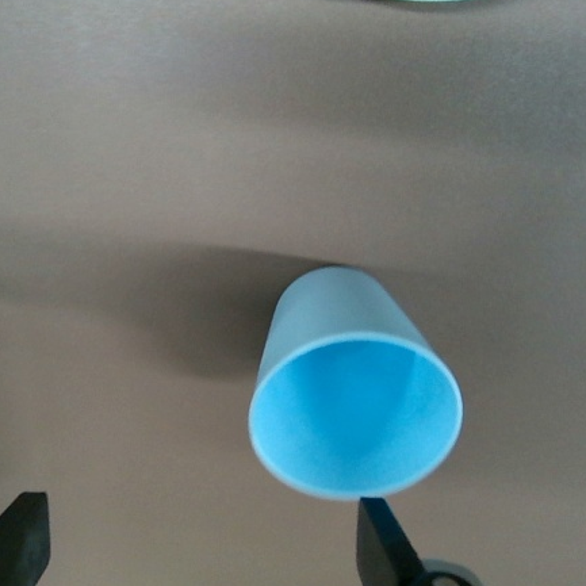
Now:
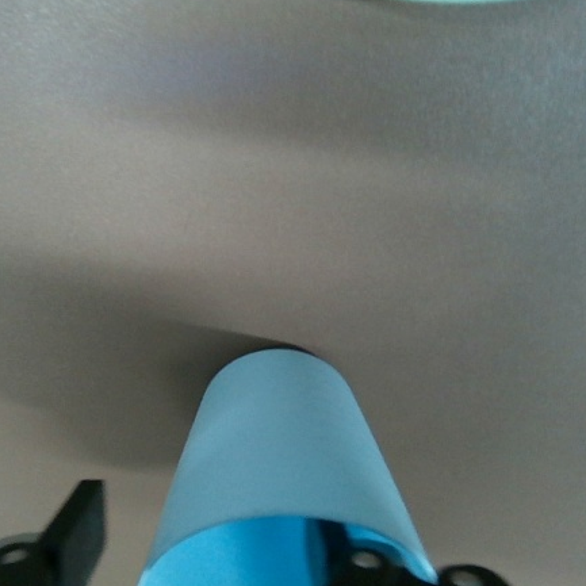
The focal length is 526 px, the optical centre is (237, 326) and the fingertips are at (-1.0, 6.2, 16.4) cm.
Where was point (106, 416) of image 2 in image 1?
[202, 333]
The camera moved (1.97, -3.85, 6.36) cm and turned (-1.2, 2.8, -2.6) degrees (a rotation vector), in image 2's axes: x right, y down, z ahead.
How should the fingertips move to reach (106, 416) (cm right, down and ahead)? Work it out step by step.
In image 1: (202, 333)
Lens distortion: small
With the camera's turn undone = (202, 333) rotated by (1.2, -2.8, 2.6) degrees = (176, 320)
Parallax in y = 320 - 416 = -96 px
Pixels from centre = 320 - 326 = -6 px
Depth = (focal length * move down - pixels from centre * move ahead) / parallax = (526 * (-3.85) - (-6) * 6.36) / (-96) = (-2025.1 - (-38.16)) / (-96) = -1986.94 / (-96) = 20.7 cm
Right of the camera = (x - centre x) * depth / focal length = (106 - 237) * 20.7 / 526 = -5.2 cm
Down from the camera = (y - centre y) * depth / focal length = (416 - 326) * 20.7 / 526 = 3.5 cm
From the fingertips = (right, down, depth) - fingertips = (-5.2, 3.5, 20.7) - (-1.0, 6.2, 16.4) = (-4.2, -2.7, 4.3) cm
Would closing now pinch that exact spot? no
